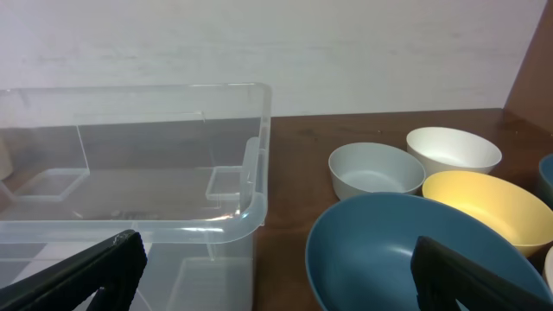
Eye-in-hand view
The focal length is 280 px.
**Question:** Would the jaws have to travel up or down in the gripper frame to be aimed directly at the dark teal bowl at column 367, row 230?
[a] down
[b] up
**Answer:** a

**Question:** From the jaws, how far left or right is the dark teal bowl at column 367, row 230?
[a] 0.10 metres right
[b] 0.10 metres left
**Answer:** a

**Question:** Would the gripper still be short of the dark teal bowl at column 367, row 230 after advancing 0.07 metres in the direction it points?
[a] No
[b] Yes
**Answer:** b

